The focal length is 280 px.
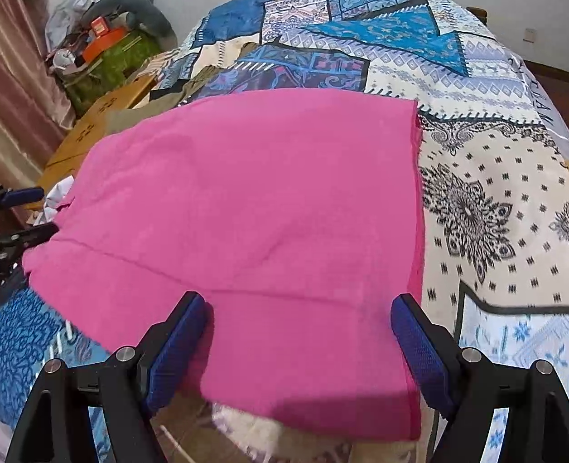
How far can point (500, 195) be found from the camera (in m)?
0.187

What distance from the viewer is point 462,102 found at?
26.1 centimetres

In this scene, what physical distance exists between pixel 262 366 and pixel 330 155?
12.3cm

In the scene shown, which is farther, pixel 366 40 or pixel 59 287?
pixel 366 40

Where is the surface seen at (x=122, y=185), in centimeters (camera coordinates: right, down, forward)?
(-12.0, -3.3, 18.0)

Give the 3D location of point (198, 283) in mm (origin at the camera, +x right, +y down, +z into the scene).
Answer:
(-40, 24, 125)

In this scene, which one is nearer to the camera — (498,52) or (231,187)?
(231,187)

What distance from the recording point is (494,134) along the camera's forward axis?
21.4 centimetres

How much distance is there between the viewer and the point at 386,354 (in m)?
0.094

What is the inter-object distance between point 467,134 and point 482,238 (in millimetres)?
127

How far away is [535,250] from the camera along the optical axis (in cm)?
14.8

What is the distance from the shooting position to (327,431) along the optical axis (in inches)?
3.22

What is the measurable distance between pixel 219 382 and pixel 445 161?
251 mm

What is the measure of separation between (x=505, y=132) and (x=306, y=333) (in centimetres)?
28.1

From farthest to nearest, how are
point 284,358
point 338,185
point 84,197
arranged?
1. point 84,197
2. point 338,185
3. point 284,358

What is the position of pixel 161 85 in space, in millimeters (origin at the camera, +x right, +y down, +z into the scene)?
(-305, -353, 571)

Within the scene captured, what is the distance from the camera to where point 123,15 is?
3.499 feet

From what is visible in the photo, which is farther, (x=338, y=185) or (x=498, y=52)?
(x=498, y=52)

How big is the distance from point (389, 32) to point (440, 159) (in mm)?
246

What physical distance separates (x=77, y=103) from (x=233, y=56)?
1565 millimetres

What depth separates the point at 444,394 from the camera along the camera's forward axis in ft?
0.188

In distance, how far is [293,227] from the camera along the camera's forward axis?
136 millimetres

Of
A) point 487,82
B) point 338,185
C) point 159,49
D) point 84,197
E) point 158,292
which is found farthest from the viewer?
point 159,49
